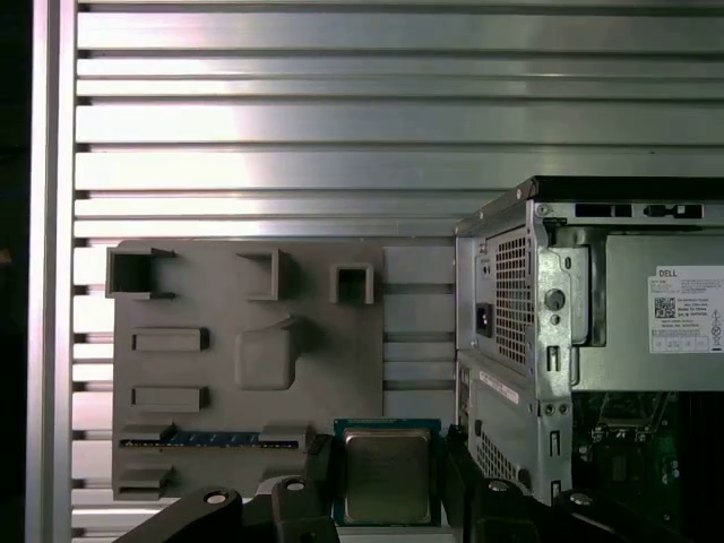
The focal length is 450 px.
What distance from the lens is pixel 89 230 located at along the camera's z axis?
374 millimetres

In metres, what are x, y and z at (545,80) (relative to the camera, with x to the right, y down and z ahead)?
(0.159, -0.168, 0.380)

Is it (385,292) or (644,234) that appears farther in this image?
(385,292)

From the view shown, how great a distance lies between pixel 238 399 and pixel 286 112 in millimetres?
242

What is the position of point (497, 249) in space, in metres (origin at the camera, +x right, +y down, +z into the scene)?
(0.093, -0.019, 0.305)

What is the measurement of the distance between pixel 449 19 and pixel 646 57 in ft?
0.569

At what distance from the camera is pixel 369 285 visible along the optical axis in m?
0.329

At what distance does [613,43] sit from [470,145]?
15.5 centimetres

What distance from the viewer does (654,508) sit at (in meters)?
0.355

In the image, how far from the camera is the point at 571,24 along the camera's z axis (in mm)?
381

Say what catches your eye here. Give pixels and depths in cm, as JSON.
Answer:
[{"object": "cpu", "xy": [387, 473], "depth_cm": 15.3}]

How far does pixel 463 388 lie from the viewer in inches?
13.56

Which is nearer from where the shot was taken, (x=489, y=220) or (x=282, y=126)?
(x=489, y=220)

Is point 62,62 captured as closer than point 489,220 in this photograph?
No

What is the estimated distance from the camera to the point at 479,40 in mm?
380

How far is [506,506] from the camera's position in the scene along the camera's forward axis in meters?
0.103

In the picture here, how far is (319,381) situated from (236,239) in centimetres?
13.7

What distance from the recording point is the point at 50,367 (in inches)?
14.59
